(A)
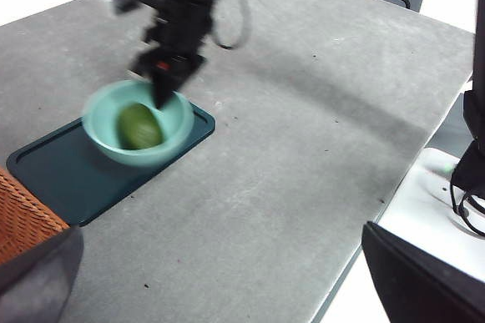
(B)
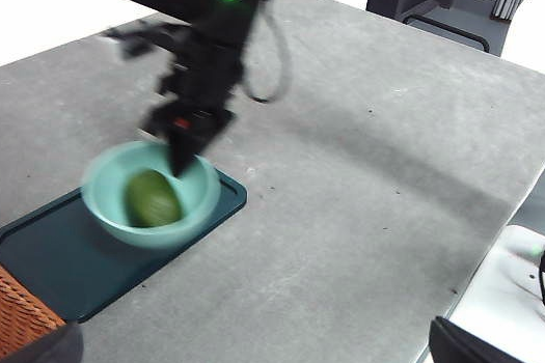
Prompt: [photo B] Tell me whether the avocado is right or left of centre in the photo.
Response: left

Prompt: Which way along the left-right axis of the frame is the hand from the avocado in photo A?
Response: right

